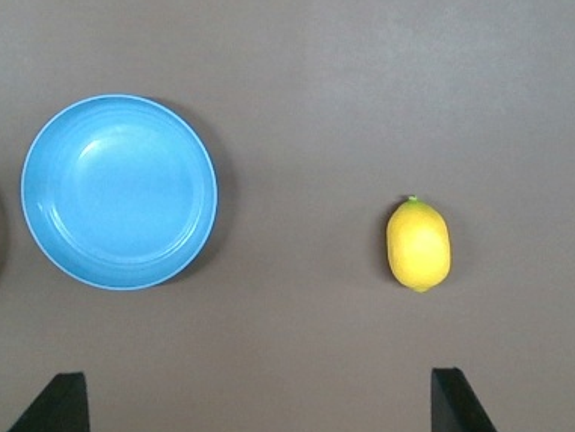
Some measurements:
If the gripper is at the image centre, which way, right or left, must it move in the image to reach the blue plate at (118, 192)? left
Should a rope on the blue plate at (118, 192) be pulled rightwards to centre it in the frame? yes
